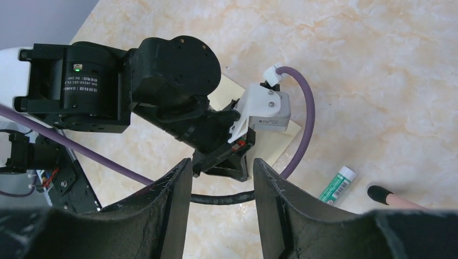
Q1. Tell me the sideways distance I'd have to cover to line up with the green glue stick. Measure in cm. Tell me briefly.
A1. Roughly 15.1 centimeters right.

Q2. Where's the envelope relative to the claw, left or right? Tell me briefly.
A2. Should be right.

Q3. Robot self-check: advance 8 centimeters in gripper direction; still short of the envelope?
A3. yep

